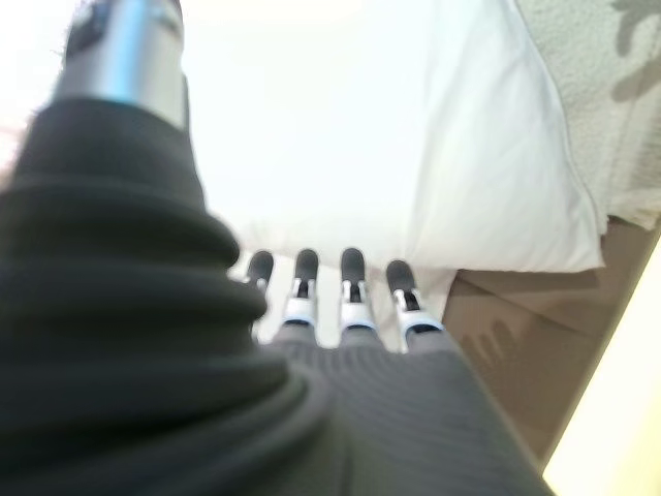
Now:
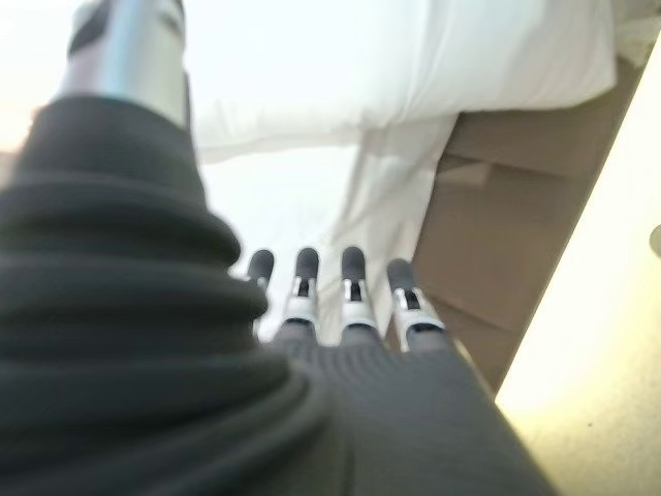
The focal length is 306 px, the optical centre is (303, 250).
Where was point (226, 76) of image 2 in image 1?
[268, 209]
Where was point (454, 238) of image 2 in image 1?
[466, 361]
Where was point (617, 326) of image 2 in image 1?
out of view
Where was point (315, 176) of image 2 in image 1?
[334, 292]
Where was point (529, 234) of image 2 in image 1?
[538, 373]
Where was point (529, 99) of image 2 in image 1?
[521, 267]
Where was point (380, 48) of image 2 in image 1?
[383, 221]
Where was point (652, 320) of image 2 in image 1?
out of view
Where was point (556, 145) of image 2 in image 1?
[565, 292]
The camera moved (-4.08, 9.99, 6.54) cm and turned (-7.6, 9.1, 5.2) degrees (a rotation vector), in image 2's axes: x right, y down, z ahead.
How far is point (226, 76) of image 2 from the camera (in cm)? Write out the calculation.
In image 1: (268, 209)
Lens distortion: small
With the camera's turn undone = (268, 209) rotated by (7.6, -9.1, -5.2) degrees = (210, 170)
Parallax in y = 170 − 76 = 94 px
Pixels from centre = 170 − 250 = -80 px
Depth = (focal length × move down − pixels from centre × move ahead) / parallax = (306 × 9.99 − (-80) × 6.54) / 94 = (3056.94 − (-523.2)) / 94 = 3580.14 / 94 = 38.1 cm
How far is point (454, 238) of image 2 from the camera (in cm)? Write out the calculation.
In image 1: (466, 361)
Lens distortion: small
With the camera's turn undone = (466, 361) rotated by (7.6, -9.1, -5.2) degrees = (410, 300)
Parallax in y = 300 − 238 = 62 px
Pixels from centre = 300 − 250 = 50 px
Depth = (focal length × move down − pixels from centre × move ahead) / parallax = (306 × 9.99 − 50 × 6.54) / 62 = (3056.94 − 327) / 62 = 2729.94 / 62 = 44.0 cm
